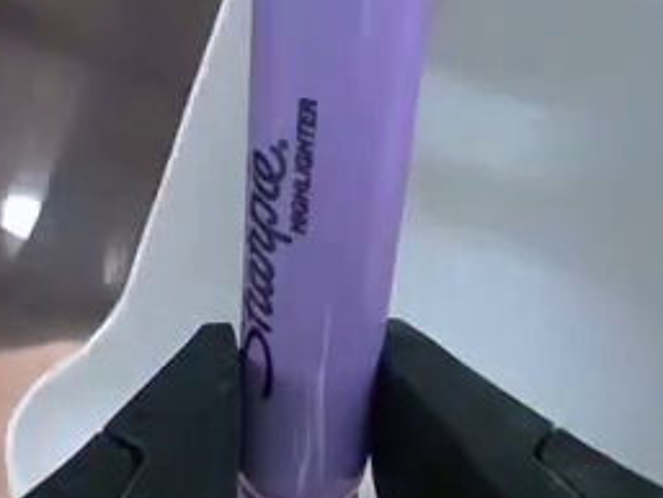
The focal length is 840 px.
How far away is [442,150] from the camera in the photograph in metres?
0.228

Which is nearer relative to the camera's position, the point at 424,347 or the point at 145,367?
the point at 424,347

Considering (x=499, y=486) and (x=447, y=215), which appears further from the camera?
(x=447, y=215)

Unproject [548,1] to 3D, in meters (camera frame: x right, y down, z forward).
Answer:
(0.055, -0.064, 0.221)

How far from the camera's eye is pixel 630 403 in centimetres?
20.8

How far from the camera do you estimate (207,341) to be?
98 mm

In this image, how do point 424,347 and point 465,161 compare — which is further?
point 465,161

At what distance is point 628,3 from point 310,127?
16.3cm

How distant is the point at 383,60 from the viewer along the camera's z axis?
0.079 meters

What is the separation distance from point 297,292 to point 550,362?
0.466 feet

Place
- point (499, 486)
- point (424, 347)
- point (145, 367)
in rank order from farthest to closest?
point (145, 367), point (424, 347), point (499, 486)

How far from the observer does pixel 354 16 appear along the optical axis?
3.02 inches

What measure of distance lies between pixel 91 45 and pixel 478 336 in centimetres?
16.0

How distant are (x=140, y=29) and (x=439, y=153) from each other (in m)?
0.111

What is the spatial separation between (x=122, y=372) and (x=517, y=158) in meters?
0.114

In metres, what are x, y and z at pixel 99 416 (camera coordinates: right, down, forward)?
(-0.055, 0.039, 0.193)

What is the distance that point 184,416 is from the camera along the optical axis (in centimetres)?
7.7

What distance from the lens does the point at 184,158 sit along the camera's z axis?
0.196 metres

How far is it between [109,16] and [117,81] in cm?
2.4

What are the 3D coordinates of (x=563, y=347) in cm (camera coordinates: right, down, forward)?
(5.6, 2.4, 21.4)

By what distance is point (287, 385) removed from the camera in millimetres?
91

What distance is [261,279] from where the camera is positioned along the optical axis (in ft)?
0.290

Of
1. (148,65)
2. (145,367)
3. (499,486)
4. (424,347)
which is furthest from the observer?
(148,65)
